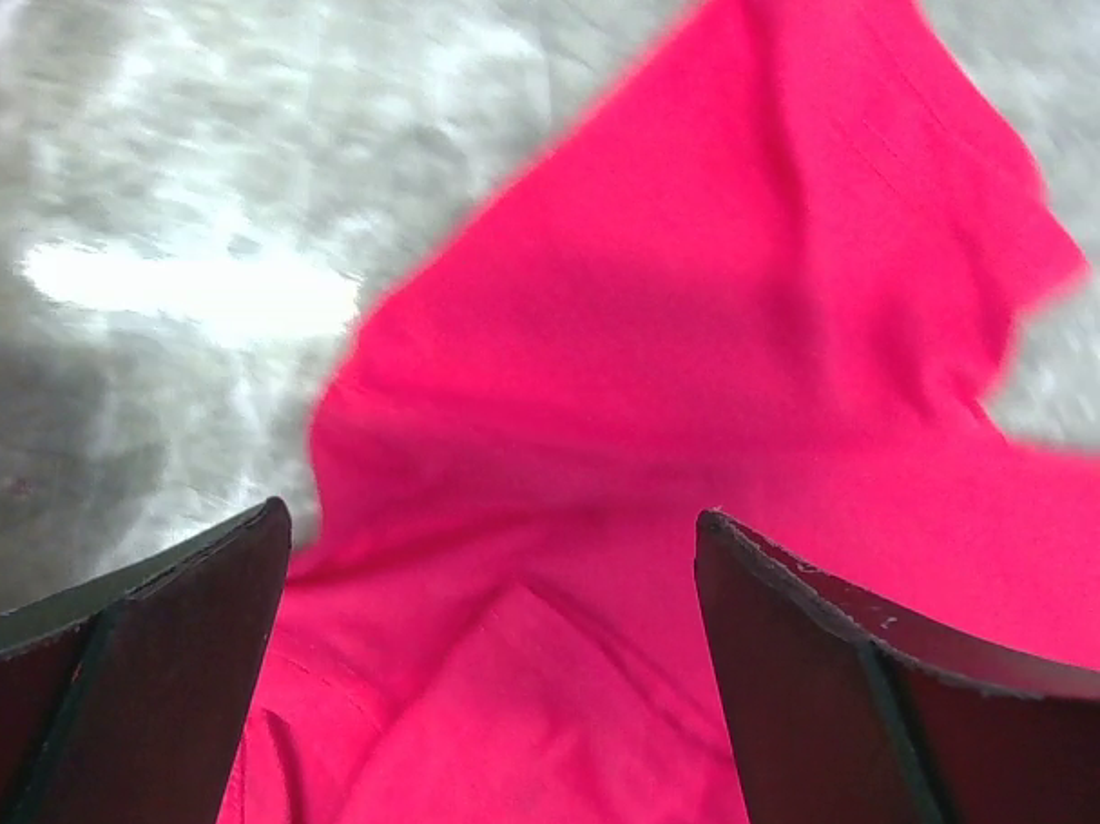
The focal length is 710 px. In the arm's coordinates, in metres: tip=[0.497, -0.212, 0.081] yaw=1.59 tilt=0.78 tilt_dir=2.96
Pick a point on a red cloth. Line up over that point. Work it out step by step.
Red cloth: at (743, 303)
Going straight down, the gripper lands at: (457, 472)
Gap right in the image ≈ 0.087 m
Gap up in the image ≈ 0.051 m
Image right, in the arm's axes = (cos(yaw), sin(yaw)) = (cos(1.59), sin(1.59)) = (-0.019, 1.000)
Image up, in the arm's axes = (-sin(yaw), cos(yaw)) = (-1.000, -0.019)
Move = gap right × image right + gap up × image up = 0.087 × (-0.019, 1.000) + 0.051 × (-1.000, -0.019) = (-0.053, 0.086) m
New position = tip + move = (0.497, -0.212) + (-0.053, 0.086) = (0.444, -0.126) m
Distance to move = √((-0.053)² + 0.086²) = 0.101 m
Lined up already (within 0.02 m)? 0.101 ≥ 0.02, so no
